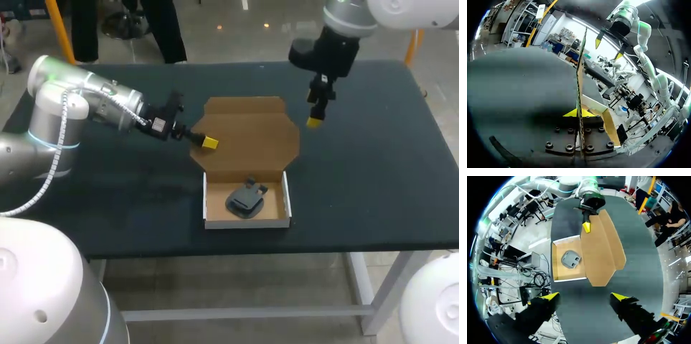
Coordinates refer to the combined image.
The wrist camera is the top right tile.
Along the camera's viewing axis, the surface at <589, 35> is 406.1 centimeters out.
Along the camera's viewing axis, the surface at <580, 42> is 391.8 centimeters out.
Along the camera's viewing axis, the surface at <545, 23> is 249.2 centimeters out.
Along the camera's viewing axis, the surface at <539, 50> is 52.3 centimeters out.
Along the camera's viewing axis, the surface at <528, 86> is 19.4 centimeters out.
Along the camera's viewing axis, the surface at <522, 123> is 10.2 centimeters out.
